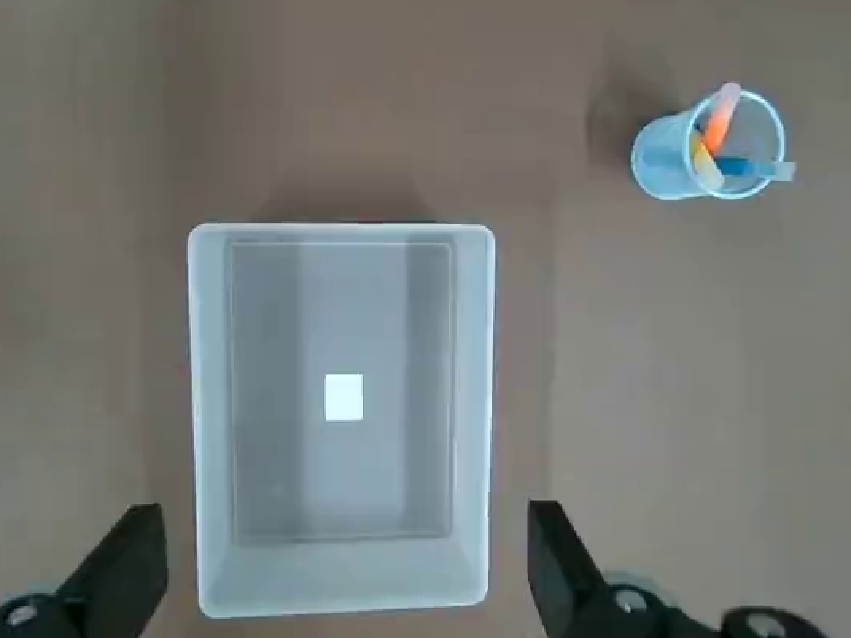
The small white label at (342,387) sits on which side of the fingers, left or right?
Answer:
left
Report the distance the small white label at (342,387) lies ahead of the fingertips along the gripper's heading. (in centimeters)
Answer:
43.1
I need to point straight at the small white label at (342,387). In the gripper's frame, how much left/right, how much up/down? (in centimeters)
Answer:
left: 3.4 / down: 8.9
